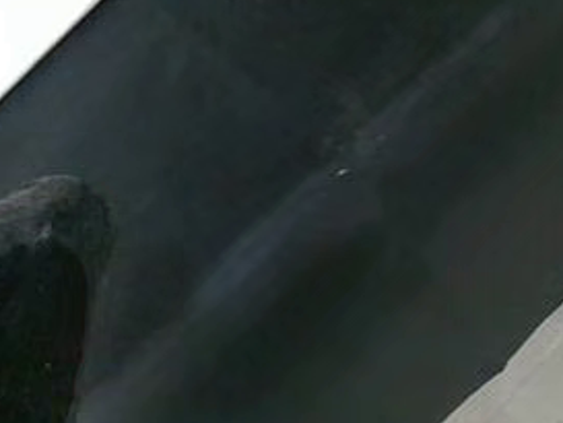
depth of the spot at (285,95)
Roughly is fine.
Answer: About 9 inches.
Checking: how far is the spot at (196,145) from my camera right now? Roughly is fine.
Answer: About 9 inches.
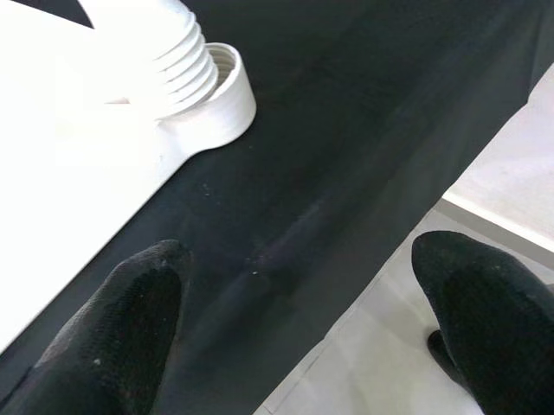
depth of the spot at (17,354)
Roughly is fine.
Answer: About 8 inches.
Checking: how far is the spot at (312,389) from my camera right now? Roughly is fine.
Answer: About 30 inches.
